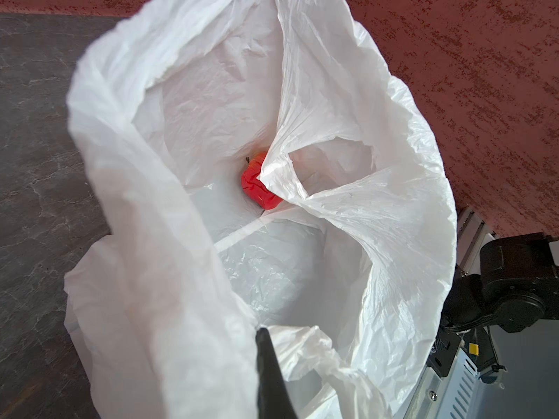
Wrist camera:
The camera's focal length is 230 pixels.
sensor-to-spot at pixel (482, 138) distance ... 56 centimetres.
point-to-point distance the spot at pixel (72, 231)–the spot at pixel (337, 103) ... 29 centimetres.
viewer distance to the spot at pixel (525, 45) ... 47 centimetres.
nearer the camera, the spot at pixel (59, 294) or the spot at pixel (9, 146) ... The spot at pixel (59, 294).
